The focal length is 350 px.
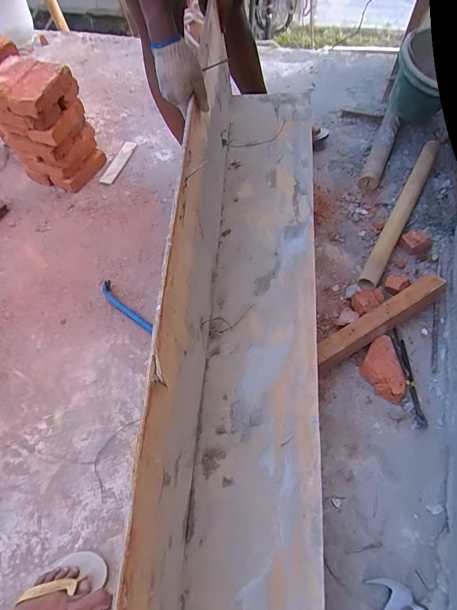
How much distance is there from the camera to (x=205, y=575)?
2.070 ft

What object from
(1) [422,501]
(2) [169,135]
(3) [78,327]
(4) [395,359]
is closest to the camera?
(1) [422,501]

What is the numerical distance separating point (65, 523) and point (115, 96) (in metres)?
1.659

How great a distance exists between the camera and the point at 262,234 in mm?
897

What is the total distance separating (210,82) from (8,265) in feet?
2.727

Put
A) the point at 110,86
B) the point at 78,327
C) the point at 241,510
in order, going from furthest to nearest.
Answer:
1. the point at 110,86
2. the point at 78,327
3. the point at 241,510

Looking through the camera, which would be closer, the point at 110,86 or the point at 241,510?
the point at 241,510

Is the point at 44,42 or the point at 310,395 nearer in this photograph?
the point at 310,395

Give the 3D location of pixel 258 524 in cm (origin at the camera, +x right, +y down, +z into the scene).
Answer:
(5.6, 40.6, 65.2)

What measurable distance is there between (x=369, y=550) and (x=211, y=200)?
0.815 m

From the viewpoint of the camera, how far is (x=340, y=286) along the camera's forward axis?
1.017m

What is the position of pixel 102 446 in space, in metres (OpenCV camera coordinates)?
(-0.306, 0.342, 0.853)

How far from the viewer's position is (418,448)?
786mm

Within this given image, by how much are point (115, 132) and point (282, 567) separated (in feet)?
5.054

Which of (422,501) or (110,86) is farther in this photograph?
(110,86)

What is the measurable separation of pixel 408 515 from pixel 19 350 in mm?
1043

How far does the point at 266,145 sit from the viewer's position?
3.181 feet

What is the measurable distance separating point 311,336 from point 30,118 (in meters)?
0.989

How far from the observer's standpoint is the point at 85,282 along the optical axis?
42.91 inches

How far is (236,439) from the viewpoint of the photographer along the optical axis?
2.339 feet

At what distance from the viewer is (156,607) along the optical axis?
485mm

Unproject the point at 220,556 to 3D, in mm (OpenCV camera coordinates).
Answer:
(-14, 457, 641)

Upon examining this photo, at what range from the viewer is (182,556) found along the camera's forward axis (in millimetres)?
630
